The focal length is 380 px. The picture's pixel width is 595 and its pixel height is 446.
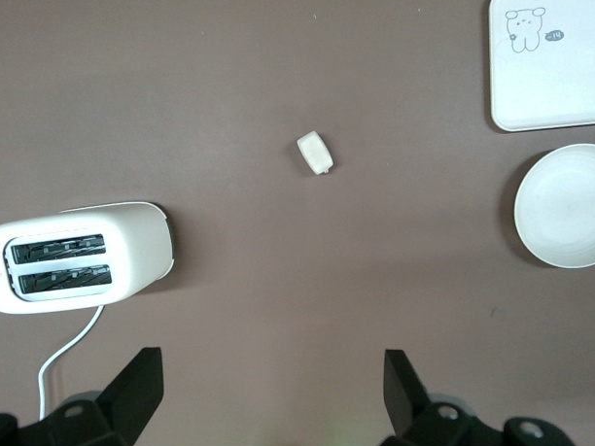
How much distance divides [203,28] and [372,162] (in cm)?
34.8

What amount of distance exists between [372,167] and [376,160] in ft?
0.041

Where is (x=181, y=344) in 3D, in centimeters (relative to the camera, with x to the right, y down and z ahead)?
(-20.8, 21.8, 66.9)

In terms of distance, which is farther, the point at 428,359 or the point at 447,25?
the point at 428,359

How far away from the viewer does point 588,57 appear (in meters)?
0.588

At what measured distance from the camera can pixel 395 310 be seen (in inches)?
25.53

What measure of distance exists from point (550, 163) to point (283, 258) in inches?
18.19

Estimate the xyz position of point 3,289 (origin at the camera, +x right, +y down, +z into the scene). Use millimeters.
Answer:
(-397, 89, 502)

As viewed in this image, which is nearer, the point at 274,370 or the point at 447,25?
the point at 447,25

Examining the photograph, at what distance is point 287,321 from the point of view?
65.7cm

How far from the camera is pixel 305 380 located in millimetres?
668

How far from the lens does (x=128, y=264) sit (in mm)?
498

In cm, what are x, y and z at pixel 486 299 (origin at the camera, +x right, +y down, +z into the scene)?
(32.5, 13.2, 64.2)

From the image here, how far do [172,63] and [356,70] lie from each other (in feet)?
0.977

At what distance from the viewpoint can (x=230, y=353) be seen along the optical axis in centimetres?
66.7

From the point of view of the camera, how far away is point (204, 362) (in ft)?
2.201

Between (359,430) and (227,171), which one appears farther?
(359,430)

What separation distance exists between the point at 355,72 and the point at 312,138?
13.0 centimetres

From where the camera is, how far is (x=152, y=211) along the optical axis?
1.989ft

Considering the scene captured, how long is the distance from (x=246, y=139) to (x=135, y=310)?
35.9 cm

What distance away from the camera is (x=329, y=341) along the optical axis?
65.9 cm
